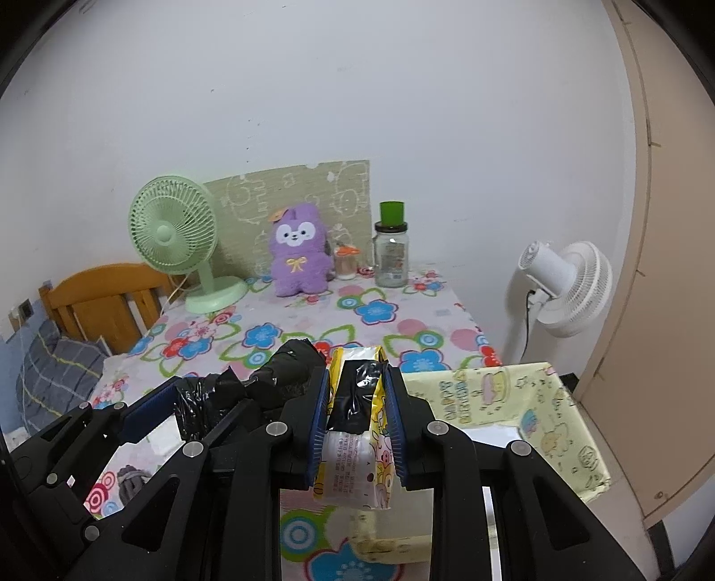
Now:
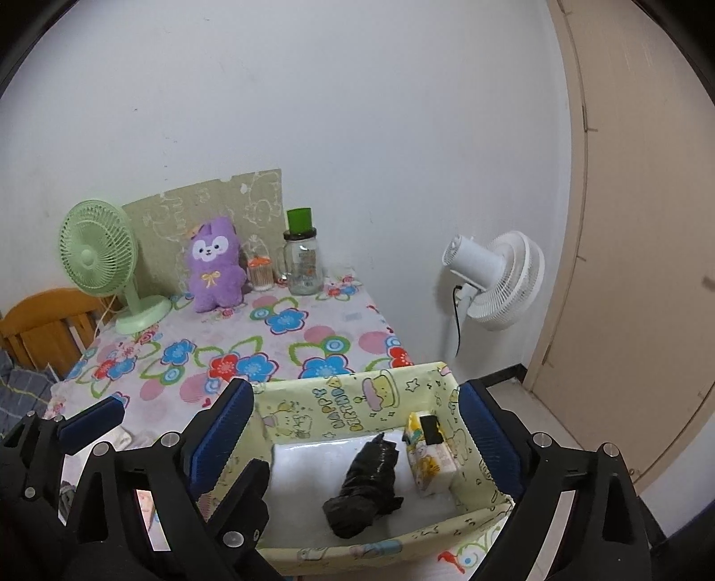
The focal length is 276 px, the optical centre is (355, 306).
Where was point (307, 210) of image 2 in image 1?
[400, 204]
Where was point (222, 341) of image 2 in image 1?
[311, 328]
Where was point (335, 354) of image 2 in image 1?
[430, 348]
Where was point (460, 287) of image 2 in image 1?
[534, 292]
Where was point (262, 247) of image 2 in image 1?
[347, 236]
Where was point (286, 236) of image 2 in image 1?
[378, 227]
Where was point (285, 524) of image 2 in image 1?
[392, 512]
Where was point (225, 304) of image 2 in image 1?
[310, 290]
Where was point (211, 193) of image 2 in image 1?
[296, 178]
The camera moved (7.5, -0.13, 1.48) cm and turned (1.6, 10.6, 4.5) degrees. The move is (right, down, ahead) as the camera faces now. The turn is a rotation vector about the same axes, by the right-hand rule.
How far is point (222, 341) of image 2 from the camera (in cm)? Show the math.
Match in image 1: (311, 328)
Lens distortion: too large to triangulate
Depth by eye ≈ 45.5 cm
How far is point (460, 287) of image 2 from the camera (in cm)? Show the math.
Match in image 1: (534, 292)
Lens distortion: too large to triangulate
Depth by eye ≈ 70.3 cm
